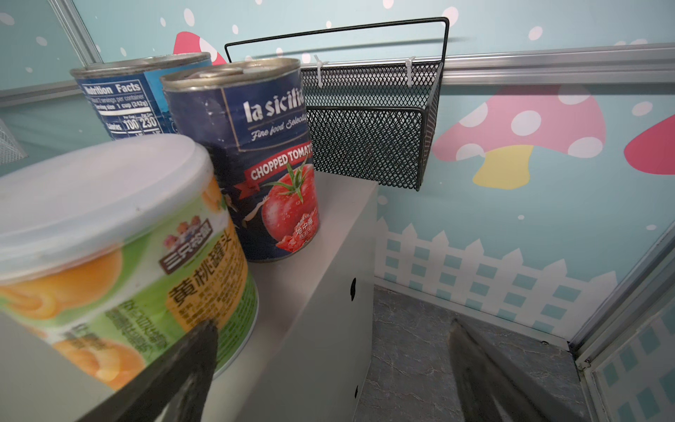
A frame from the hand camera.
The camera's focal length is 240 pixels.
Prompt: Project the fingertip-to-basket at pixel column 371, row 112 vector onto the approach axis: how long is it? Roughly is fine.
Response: 17 cm

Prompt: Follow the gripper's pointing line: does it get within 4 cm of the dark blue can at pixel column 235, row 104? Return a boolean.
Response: false

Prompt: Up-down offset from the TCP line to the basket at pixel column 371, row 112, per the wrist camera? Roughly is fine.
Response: 6 cm up

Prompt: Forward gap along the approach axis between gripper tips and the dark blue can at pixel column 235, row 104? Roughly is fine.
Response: 5 cm

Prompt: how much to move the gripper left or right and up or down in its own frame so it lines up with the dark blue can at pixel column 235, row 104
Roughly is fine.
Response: 4 cm to the left, then 8 cm up

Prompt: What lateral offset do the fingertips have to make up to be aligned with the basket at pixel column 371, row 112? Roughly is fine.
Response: 4 cm to the right

